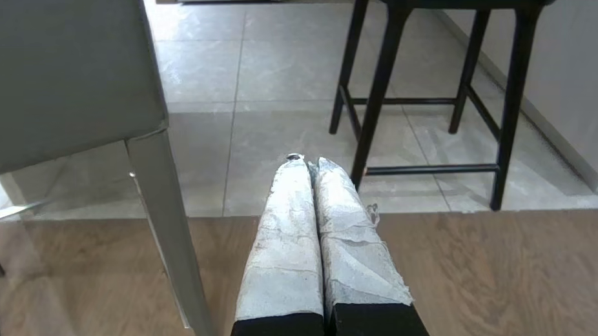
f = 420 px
Which is closer: the spot at (520, 79), the spot at (267, 31)?
The spot at (520, 79).
Give me the depth of the spot at (195, 329). (Unit: mm)
About 722 mm.
Say how far the spot at (267, 31) is from the spot at (195, 196). (Unit: mm)
About 1211 mm.
Find the depth of the spot at (535, 101). (Unit: mm)
About 1373 mm.
Find which of the spot at (142, 305) and the spot at (400, 222) lies farther from the camera.
The spot at (400, 222).
What's the 3D distance the spot at (195, 329) to the spot at (400, 222)? (Unit: mm)
About 605 mm.
Camera distance of the spot at (195, 196)? (Unit: mm)
About 1161 mm.
distance the spot at (520, 79) and the spot at (535, 101)
(Unit: mm)
About 490 mm.
